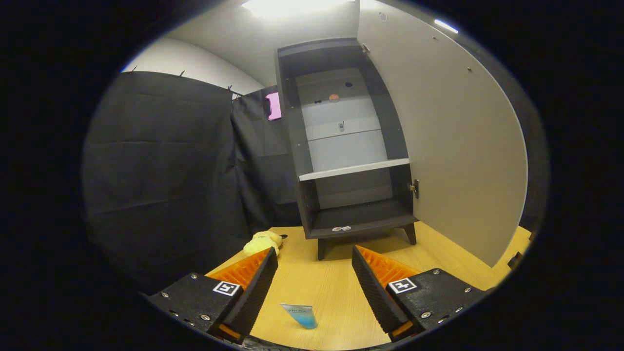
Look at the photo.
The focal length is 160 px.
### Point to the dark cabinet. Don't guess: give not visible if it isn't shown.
column 349, row 146

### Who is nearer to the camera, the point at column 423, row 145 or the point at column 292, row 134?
The point at column 423, row 145 is the nearer one.

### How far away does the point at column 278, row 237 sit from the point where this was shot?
Roughly 23.3 inches.

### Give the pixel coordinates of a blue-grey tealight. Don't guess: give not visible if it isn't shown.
not visible

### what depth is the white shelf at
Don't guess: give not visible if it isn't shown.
About 16.3 inches from the camera.

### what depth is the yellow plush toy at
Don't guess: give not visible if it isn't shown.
19.6 inches, roughly.

